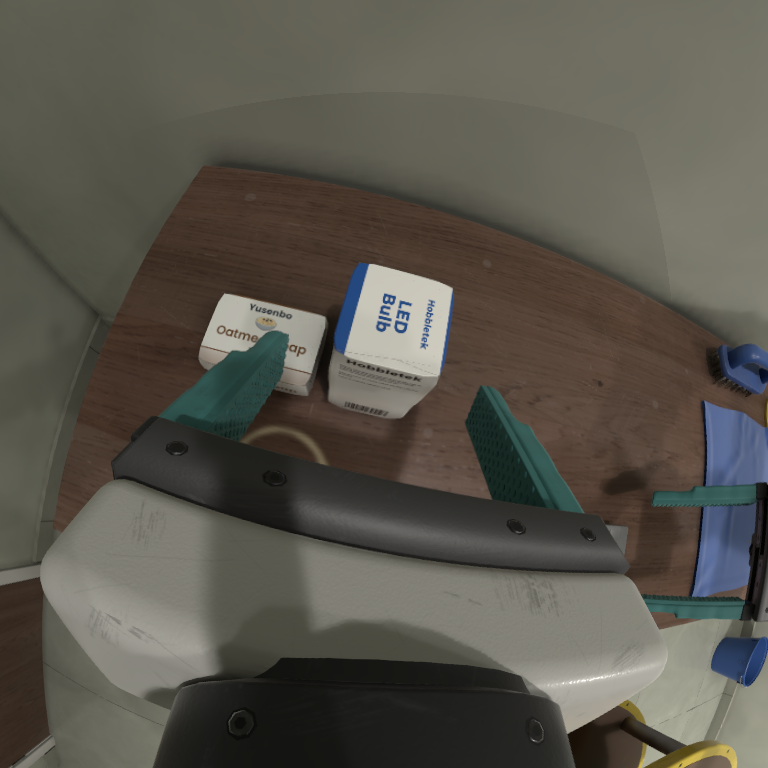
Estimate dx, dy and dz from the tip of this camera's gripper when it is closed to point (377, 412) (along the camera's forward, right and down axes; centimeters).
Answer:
(9.8, -0.3, 2.3)

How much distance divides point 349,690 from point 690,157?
16.51 inches

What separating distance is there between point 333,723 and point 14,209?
97.2 centimetres

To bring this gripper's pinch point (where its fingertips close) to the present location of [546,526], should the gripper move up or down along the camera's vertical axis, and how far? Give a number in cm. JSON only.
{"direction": "down", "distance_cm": 3.4}

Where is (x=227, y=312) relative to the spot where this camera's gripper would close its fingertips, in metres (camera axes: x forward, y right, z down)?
(0.084, -0.121, -0.054)

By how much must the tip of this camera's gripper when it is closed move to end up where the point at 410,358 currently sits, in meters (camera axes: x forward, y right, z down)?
(0.005, 0.015, -0.011)

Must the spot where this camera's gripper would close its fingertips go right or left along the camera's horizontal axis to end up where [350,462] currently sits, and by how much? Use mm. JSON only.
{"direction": "left", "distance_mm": 25}

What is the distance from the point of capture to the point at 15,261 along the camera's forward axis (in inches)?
21.55

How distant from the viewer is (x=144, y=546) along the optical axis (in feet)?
0.138

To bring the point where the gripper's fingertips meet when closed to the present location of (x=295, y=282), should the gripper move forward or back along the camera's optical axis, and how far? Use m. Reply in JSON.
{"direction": "forward", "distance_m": 0.137}

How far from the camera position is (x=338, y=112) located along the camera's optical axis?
28.7cm

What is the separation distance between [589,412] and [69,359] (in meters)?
1.304

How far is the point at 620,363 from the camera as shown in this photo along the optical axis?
35.9 centimetres

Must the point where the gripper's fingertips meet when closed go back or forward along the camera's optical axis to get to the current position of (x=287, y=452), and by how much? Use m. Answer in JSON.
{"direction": "forward", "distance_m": 0.095}

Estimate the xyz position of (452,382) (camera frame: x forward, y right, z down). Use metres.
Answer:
(0.319, 0.059, -0.001)

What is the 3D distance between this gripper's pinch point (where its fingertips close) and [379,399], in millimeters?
61

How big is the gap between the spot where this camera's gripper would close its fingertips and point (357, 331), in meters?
0.029

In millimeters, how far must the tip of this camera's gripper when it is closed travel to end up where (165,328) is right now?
226

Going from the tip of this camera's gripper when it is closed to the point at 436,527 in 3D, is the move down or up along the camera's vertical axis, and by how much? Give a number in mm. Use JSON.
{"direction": "down", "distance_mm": 29}

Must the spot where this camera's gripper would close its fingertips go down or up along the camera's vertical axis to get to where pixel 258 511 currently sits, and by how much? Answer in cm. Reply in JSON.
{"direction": "down", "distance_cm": 2.3}
